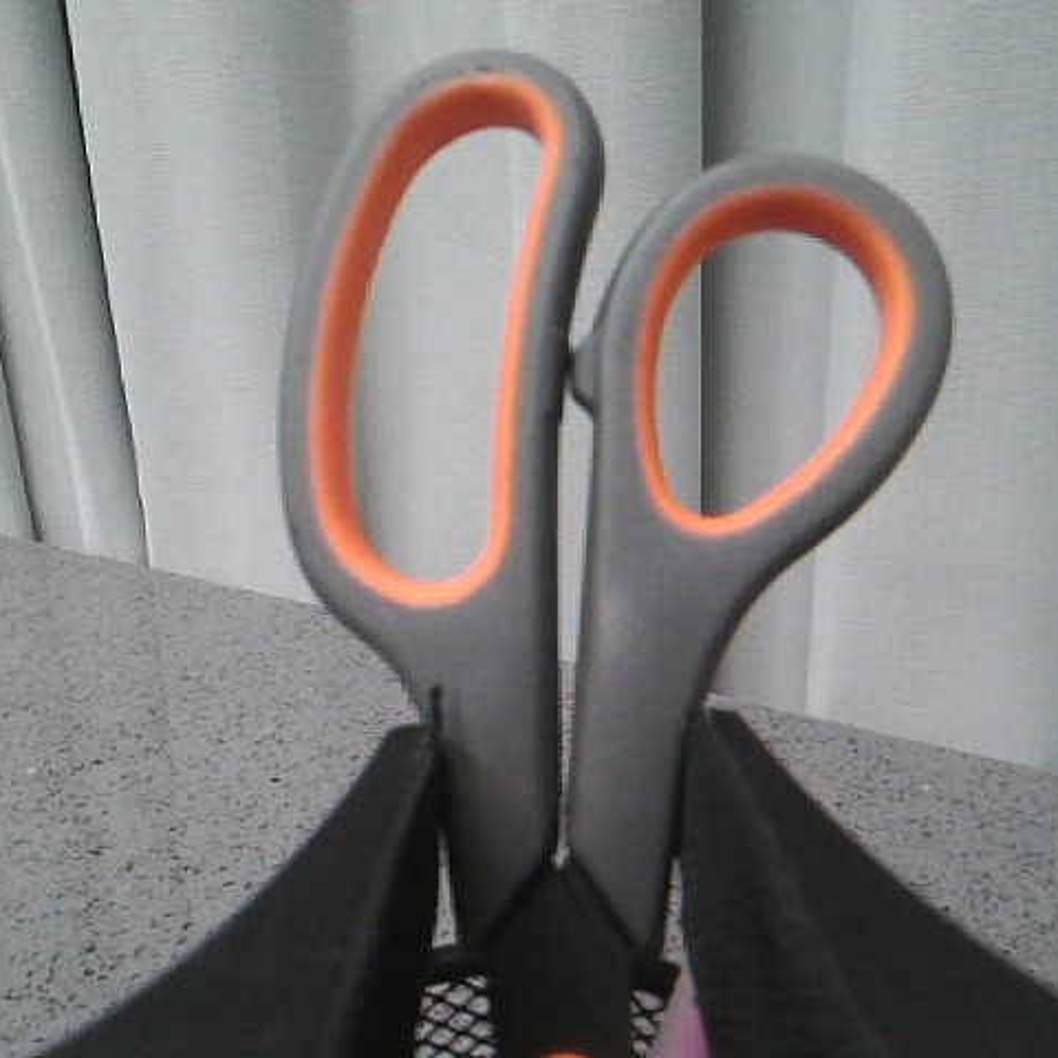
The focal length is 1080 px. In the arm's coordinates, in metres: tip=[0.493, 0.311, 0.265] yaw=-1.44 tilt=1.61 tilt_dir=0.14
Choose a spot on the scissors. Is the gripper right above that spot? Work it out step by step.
Scissors: pixel (560, 871)
Where the gripper would land: (571, 799)
Error right in the picture ≈ -0.001 m
Error up in the picture ≈ -0.012 m
Picture right, in the arm's axes = (cos(yaw), sin(yaw)) = (cos(-1.44), sin(-1.44)) = (0.130, -0.991)
Picture up, in the arm's axes = (-sin(yaw), cos(yaw)) = (0.991, 0.130)
Move = error right × picture right + error up × picture up = -0.001 × (0.130, -0.991) + (-0.012) × (0.991, 0.130) = (-0.012, -0.001) m
Goal = tip + move = (0.493, 0.311) + (-0.012, -0.001) = (0.481, 0.310) m
Length of the move = √((-0.012)² + (-0.001)²) = 0.012 m
Lined up (within 0.02 m)? 0.012 < 0.02, so yes
